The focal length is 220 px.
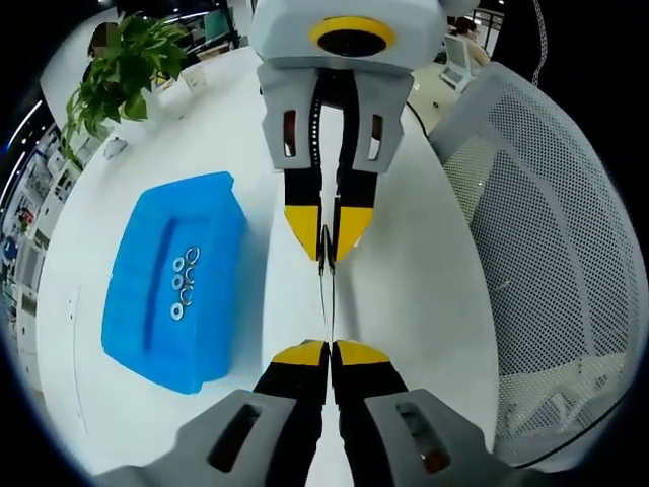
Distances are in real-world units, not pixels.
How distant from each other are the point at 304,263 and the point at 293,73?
5.41 inches

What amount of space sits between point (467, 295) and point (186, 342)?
0.805ft

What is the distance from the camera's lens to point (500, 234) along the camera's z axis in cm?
20.7

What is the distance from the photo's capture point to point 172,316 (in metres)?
0.148

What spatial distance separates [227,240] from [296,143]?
95mm

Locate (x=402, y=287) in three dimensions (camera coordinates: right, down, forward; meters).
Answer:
(0.058, 0.034, 0.161)

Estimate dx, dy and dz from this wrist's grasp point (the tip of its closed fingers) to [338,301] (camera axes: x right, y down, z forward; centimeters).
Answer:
(0.3, -1.5, 4.3)

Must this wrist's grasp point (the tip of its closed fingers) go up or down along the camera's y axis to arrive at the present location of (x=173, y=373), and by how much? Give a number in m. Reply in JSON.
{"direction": "down", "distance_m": 0.028}

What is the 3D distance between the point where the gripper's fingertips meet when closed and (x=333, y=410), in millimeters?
60

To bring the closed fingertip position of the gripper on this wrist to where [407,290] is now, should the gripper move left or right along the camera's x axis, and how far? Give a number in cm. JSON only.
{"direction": "right", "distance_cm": 5.8}

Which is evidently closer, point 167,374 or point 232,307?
point 167,374

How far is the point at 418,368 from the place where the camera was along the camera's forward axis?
13.0 centimetres

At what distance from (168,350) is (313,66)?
0.768ft

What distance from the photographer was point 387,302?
0.156 meters

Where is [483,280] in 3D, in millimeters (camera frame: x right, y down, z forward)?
(142, 33, 158)

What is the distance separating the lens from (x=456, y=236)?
0.591 feet

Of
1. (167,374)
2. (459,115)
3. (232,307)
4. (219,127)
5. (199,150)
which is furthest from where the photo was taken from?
(219,127)

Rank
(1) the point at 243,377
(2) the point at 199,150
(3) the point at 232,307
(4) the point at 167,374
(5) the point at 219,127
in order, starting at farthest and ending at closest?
(5) the point at 219,127, (2) the point at 199,150, (3) the point at 232,307, (1) the point at 243,377, (4) the point at 167,374

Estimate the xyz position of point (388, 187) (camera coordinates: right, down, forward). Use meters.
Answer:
(0.061, -0.059, 0.209)

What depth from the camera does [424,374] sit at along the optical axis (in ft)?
0.417

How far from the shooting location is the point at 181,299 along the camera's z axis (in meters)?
0.156

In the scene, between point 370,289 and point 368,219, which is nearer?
point 368,219

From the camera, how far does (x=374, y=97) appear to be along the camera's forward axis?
95 mm

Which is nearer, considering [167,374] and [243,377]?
[167,374]

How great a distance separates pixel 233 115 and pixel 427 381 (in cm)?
45.8

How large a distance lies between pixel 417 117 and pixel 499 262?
24.5cm

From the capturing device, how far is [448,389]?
0.389 feet
